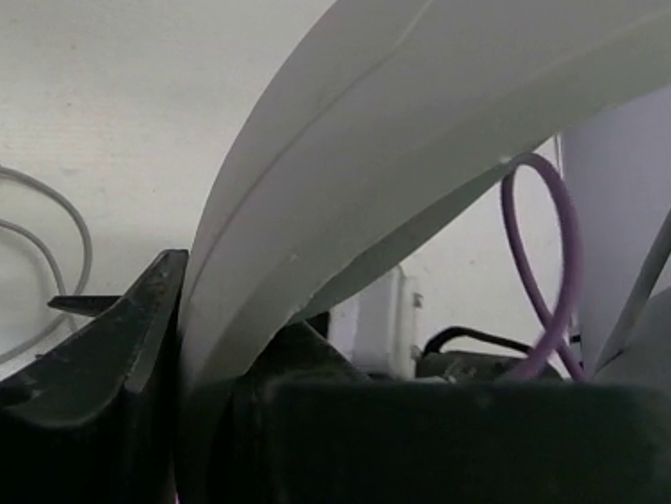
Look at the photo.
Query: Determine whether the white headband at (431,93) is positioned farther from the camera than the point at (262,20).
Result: no
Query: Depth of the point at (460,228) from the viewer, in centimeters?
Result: 68.5 cm
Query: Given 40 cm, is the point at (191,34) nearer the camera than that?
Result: no
